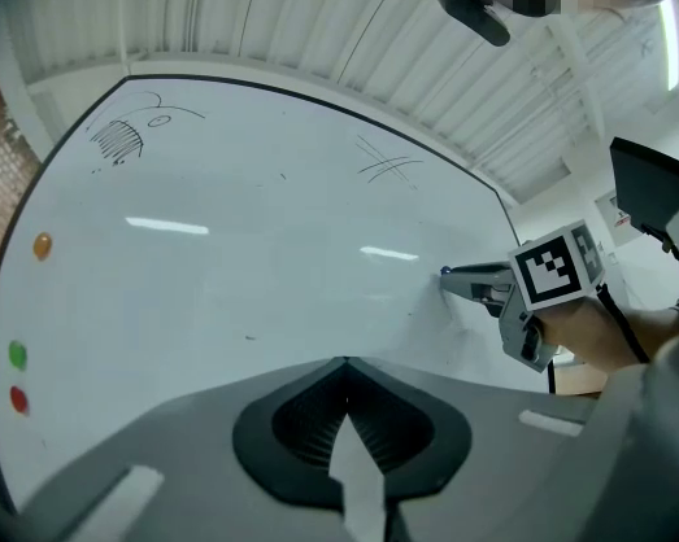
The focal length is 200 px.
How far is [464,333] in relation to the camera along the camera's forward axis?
281 mm

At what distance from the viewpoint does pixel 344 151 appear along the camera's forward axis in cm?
31.7

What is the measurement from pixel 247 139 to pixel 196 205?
0.137 m

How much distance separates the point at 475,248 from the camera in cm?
38.5

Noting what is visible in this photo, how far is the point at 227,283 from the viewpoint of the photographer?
0.594 feet

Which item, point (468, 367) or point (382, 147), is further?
point (382, 147)

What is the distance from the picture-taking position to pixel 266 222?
218 millimetres

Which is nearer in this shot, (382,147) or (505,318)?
(505,318)

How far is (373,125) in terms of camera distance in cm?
39.7

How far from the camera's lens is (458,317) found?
0.288 meters

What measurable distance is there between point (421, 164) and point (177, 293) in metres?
0.522

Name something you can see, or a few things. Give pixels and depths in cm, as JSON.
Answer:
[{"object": "magnet", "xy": [445, 271], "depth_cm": 28.6}]

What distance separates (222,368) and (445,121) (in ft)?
7.742

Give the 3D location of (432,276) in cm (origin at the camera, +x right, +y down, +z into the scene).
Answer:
(14.9, 1.0, 29.3)

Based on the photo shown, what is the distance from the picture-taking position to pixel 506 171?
204.6cm

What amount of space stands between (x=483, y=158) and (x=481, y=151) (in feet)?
0.342

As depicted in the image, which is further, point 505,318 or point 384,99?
point 384,99

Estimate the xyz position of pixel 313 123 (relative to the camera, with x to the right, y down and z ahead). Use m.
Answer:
(-0.051, -0.276, 0.313)
